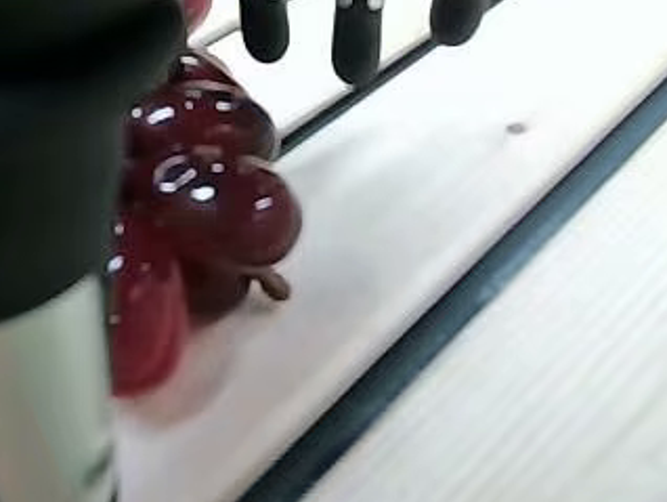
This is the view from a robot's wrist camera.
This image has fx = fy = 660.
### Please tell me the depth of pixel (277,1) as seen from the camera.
Its depth is about 0.174 meters.

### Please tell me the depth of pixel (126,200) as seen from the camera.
Its depth is about 0.121 meters.

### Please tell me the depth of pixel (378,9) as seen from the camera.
Its depth is about 0.174 meters.

